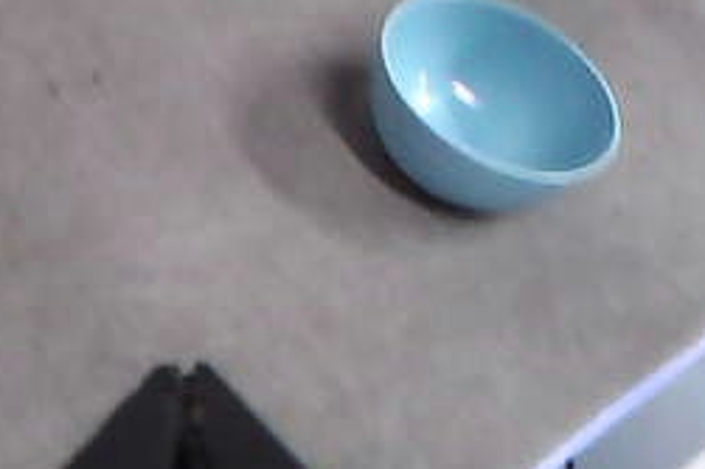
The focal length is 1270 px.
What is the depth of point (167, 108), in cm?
59.7
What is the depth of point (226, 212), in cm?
56.5
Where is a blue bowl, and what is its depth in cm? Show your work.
Location: (495, 96)
Opposite edges: (390, 11), (567, 187)
Size in pixels = sqrt((567 - 390)^2 + (187 - 11)^2) = 250 px
Actual size: about 11.7 cm
Distance = focal length * actual size / size in pixels = 1270 * 11.7 / 250 = 59.4 cm
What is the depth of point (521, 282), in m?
0.591
